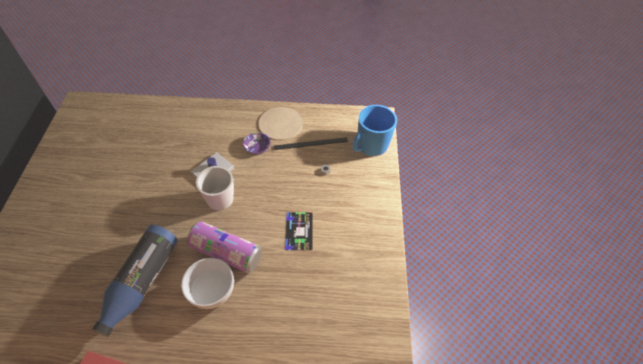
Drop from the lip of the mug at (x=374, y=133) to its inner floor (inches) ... 3.3
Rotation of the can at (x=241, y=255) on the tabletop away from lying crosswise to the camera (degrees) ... 24
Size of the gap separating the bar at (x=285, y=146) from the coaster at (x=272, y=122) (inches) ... 0.6
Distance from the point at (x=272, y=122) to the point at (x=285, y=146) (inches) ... 3.2
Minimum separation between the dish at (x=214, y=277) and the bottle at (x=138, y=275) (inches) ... 2.0
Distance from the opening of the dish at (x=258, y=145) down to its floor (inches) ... 0.5
